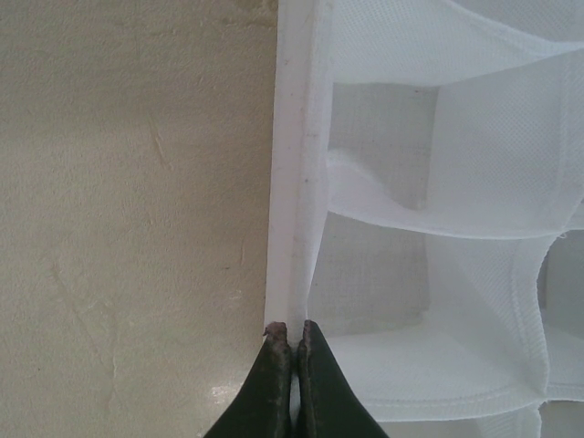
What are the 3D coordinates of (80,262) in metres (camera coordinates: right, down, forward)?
(-0.098, 0.021, 0.166)

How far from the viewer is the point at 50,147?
15.6 cm

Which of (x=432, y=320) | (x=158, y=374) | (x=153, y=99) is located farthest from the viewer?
(x=432, y=320)

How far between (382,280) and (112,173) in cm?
14.6

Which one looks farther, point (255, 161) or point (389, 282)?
point (389, 282)

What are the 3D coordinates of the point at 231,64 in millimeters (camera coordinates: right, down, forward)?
(-26, -70, 164)

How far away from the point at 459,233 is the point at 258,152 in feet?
0.381

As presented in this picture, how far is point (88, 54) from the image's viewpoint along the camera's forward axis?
153 millimetres

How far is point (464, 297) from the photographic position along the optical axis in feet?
0.658

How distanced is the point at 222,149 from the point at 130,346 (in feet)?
0.355

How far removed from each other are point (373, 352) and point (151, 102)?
169 mm

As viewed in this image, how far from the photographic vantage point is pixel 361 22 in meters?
0.148

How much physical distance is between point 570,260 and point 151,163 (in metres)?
0.243

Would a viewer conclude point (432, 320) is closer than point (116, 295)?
No

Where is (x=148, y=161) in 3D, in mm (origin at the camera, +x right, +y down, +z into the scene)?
(-65, -25, 164)

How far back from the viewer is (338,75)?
0.168m

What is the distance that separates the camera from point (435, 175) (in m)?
0.189

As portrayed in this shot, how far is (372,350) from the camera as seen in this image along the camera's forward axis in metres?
0.192

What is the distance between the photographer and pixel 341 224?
18.2 centimetres

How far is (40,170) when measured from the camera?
0.516 feet

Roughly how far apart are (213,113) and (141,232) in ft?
0.215

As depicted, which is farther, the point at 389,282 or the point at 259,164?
the point at 389,282

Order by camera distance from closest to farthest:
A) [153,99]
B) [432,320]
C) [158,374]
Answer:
[153,99] < [158,374] < [432,320]
